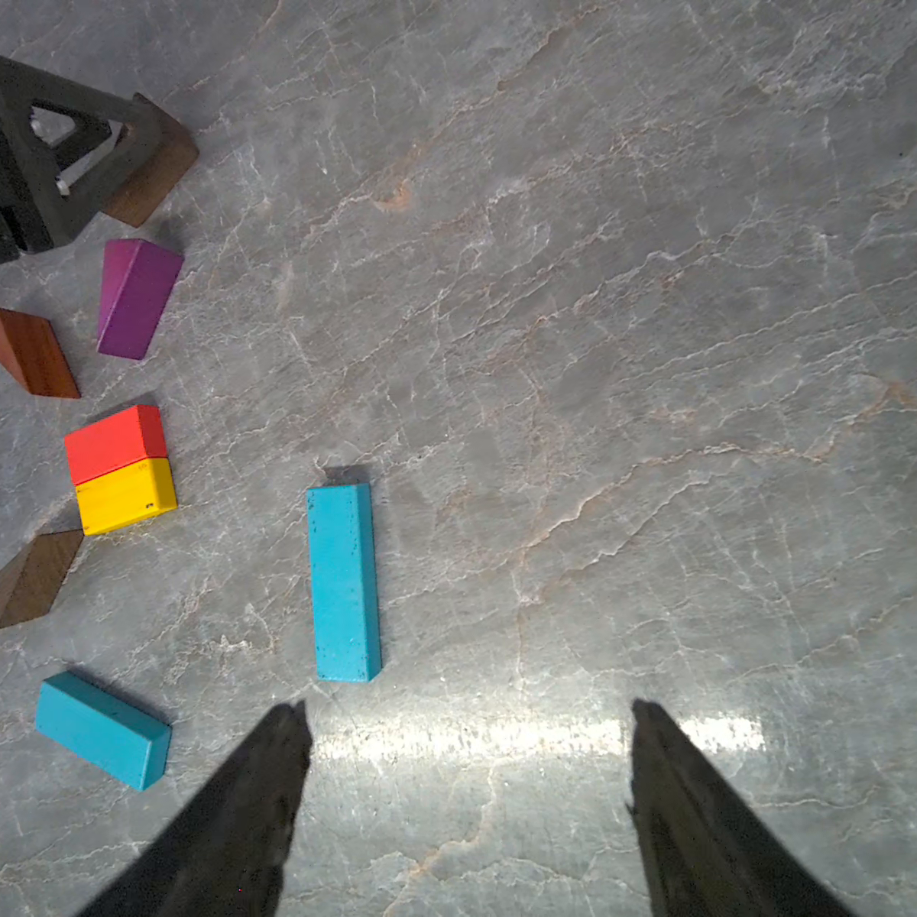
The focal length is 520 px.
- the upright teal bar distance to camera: 0.254 metres.
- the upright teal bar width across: 0.034 metres.
